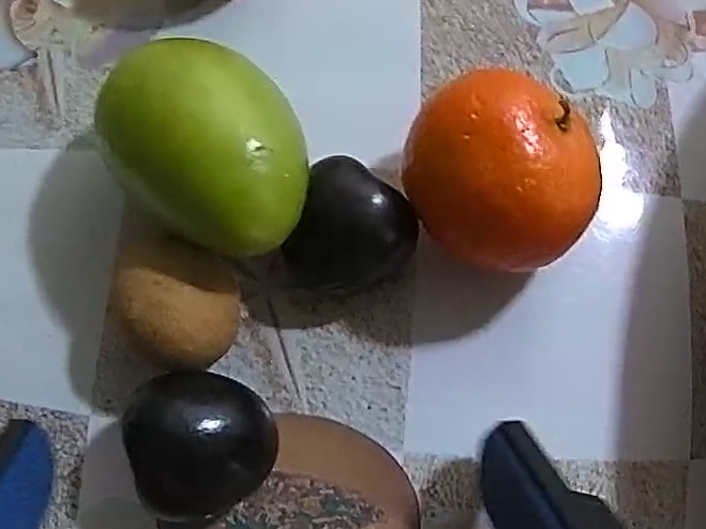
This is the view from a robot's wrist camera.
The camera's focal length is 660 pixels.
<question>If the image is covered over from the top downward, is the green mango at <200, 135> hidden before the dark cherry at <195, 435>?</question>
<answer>Yes.</answer>
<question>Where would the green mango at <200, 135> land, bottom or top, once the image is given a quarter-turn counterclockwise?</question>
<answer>Bottom.</answer>
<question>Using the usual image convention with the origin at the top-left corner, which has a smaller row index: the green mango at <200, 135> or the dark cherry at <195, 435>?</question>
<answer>The green mango.</answer>
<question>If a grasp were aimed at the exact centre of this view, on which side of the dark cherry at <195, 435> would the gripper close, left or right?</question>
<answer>Right.</answer>
